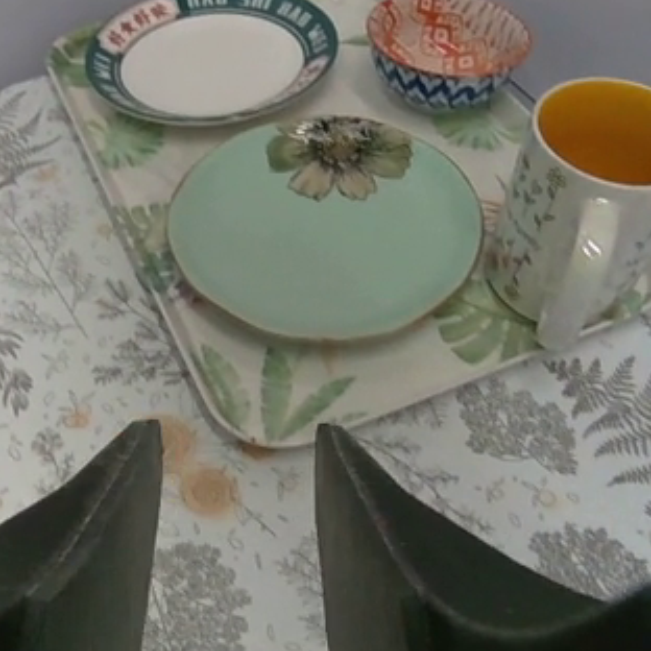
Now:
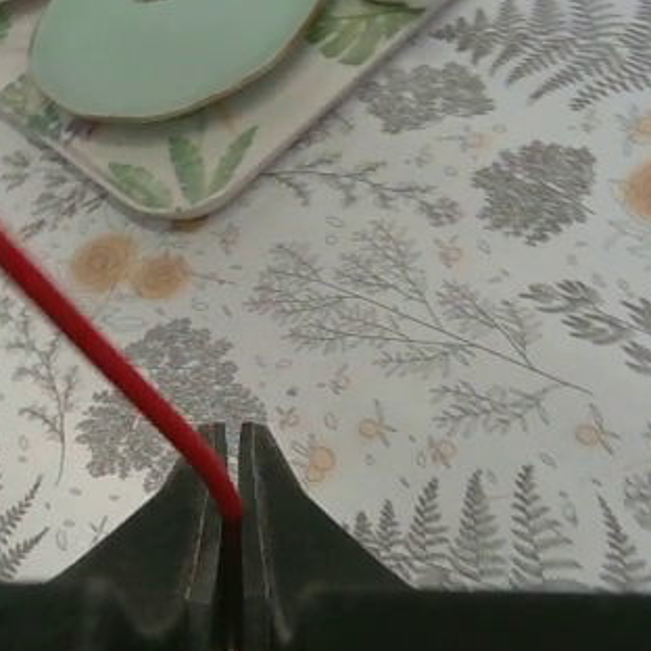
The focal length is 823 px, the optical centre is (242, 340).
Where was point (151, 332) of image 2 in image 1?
[179, 547]
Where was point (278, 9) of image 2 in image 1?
[417, 272]
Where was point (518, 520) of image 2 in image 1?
out of view
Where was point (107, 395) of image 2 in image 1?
hidden
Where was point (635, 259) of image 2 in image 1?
out of view
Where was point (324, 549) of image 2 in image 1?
on the gripper
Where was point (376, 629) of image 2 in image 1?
on the gripper
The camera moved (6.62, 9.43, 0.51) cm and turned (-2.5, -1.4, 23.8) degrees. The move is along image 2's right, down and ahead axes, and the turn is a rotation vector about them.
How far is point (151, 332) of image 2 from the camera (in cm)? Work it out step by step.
In image 1: (179, 547)
Lens distortion: small
Without the rotation = (179, 547) rotated by (2.5, 1.4, -23.8) degrees = (280, 514)
Parallax in y = 514 - 332 = 182 px
Pixels from centre = 514 - 340 = 174 px
Depth = (focal length · move down - pixels from centre · move ahead) / parallax = (823 · 9.43 - 174 · 0.51) / 182 = (7760.89 - 88.74) / 182 = 7672.15 / 182 = 42.2 cm
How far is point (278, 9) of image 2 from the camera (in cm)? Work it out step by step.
In image 1: (417, 272)
Lens distortion: small
Without the rotation = (417, 272) rotated by (2.5, 1.4, -23.8) degrees = (388, 166)
Parallax in y = 166 - 9 = 157 px
Pixels from centre = 166 - 340 = -174 px
Depth = (focal length · move down - pixels from centre · move ahead) / parallax = (823 · 9.43 - (-174) · 0.51) / 157 = (7760.89 - (-88.74)) / 157 = 7849.63 / 157 = 50.0 cm
